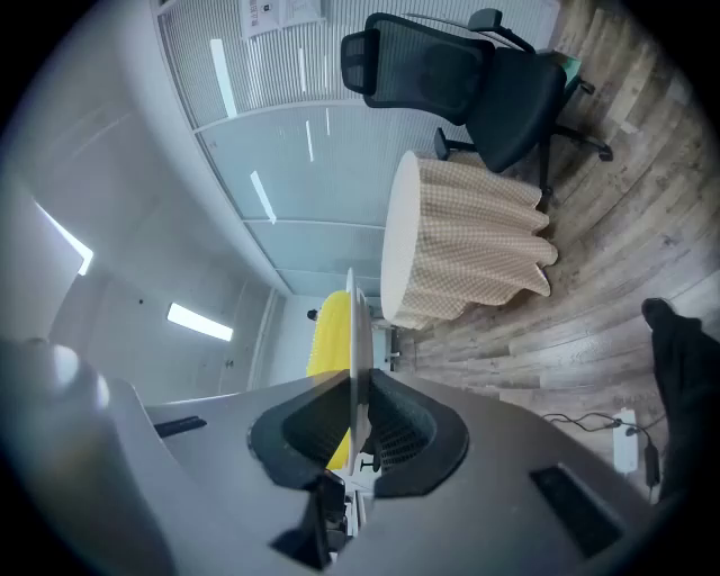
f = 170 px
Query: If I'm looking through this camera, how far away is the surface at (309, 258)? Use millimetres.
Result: The camera is 2354mm from the surface at (309, 258).
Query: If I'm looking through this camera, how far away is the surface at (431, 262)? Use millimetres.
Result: The camera is 576mm from the surface at (431, 262).
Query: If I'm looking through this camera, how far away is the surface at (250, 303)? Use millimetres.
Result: The camera is 3108mm from the surface at (250, 303).
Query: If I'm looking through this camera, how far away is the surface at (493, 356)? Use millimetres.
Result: The camera is 912mm from the surface at (493, 356).
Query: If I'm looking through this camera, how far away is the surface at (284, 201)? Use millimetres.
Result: The camera is 1498mm from the surface at (284, 201).
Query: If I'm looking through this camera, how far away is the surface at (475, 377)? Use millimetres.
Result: The camera is 1036mm from the surface at (475, 377).
